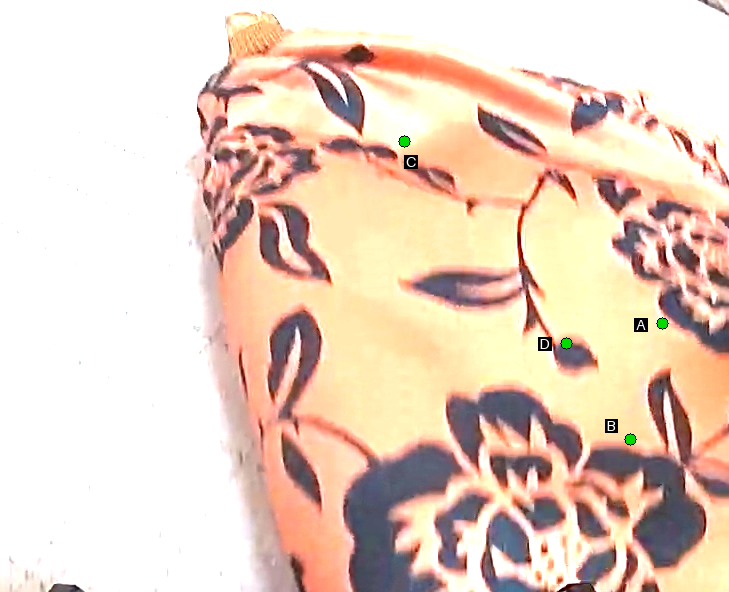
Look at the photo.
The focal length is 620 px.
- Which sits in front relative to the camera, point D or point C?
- Going with point D.
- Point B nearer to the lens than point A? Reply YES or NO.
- YES.
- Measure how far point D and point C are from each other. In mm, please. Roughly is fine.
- Somewhere around 99 millimeters.
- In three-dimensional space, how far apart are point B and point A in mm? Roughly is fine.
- The distance is about 45 millimeters.
